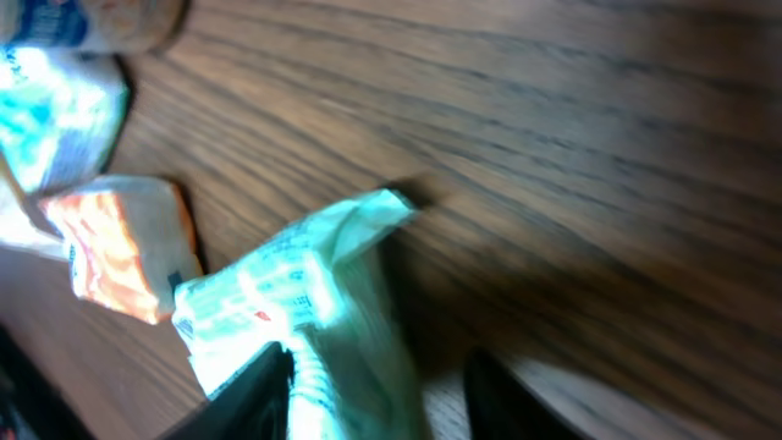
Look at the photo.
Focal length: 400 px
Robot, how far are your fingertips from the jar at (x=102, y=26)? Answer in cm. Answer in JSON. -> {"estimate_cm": 12.1}
